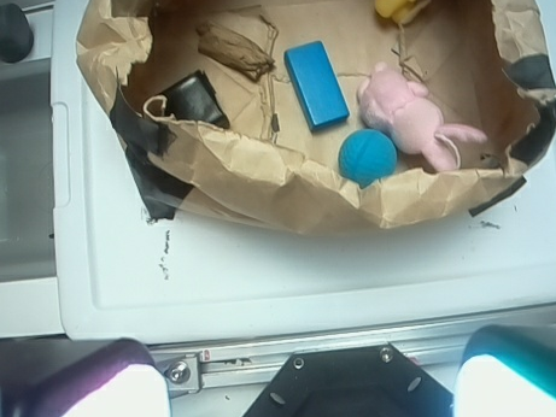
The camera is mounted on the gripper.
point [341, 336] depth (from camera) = 29.4 cm
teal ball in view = yes
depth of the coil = not in the image
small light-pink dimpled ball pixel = not in this picture
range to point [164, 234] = 31.1 cm
